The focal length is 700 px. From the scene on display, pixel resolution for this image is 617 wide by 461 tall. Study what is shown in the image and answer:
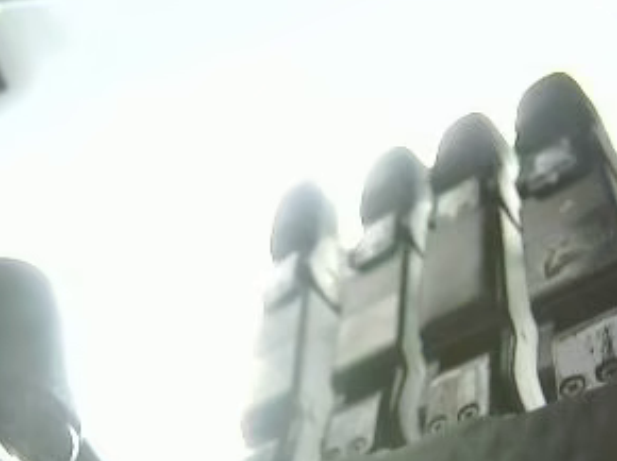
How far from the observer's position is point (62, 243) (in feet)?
2.407

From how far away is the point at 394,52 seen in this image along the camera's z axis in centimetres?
52.7

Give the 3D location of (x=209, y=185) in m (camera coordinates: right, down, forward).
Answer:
(-0.087, -0.038, 0.632)

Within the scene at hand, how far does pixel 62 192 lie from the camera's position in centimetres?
70.3

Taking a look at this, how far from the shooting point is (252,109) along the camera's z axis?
23.15 inches

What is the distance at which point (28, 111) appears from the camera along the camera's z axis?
673 millimetres

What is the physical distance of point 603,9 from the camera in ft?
1.534

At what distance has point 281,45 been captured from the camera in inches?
21.91

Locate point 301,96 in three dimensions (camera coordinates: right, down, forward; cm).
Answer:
(-0.6, -10.0, 56.7)

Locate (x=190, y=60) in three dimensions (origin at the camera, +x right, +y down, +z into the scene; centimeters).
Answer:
(-9.4, -13.1, 59.0)

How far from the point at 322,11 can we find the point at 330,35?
16 mm

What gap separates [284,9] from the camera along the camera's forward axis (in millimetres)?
545

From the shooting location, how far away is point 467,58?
51.0 cm
